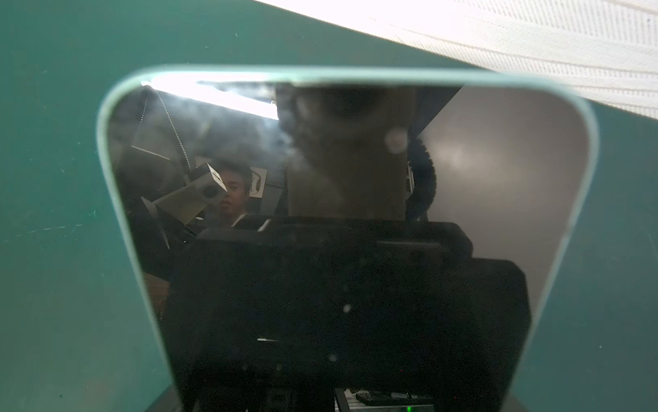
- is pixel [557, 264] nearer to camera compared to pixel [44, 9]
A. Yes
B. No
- A
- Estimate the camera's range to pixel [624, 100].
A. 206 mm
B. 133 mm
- A
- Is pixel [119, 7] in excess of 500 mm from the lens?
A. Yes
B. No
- B
